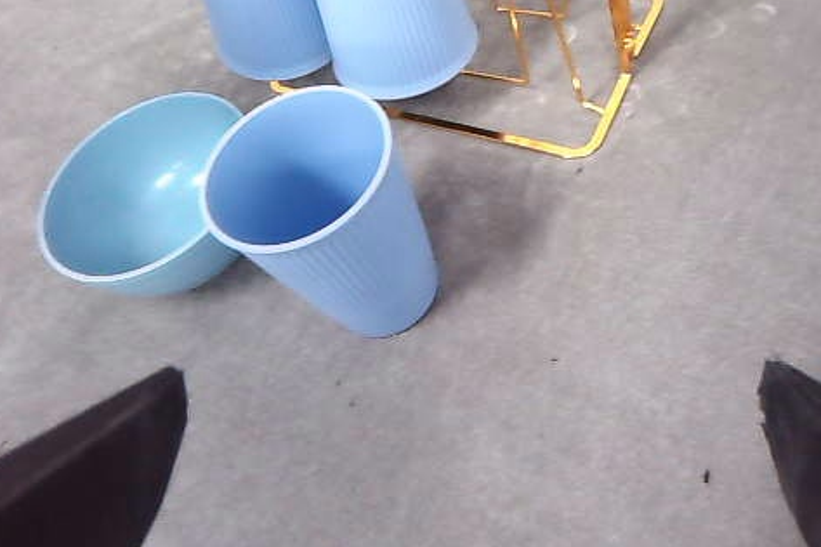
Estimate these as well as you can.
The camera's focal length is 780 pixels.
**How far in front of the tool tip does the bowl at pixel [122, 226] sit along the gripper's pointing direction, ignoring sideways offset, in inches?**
Along the tool axis, the bowl at pixel [122, 226] sits beyond the tool tip by 12.0 inches.

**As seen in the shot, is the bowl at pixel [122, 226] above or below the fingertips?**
The bowl at pixel [122, 226] appears above the fingertips in the shot.

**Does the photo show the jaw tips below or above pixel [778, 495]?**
The jaw tips appear above pixel [778, 495] in the photo.

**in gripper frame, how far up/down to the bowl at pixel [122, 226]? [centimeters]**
The up/down offset of the bowl at pixel [122, 226] from the tool axis, in the tool frame, is 10.1 centimeters down.

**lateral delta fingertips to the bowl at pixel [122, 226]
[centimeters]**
The left/right gap between the gripper fingers and the bowl at pixel [122, 226] measures 19.8 centimeters to the left.

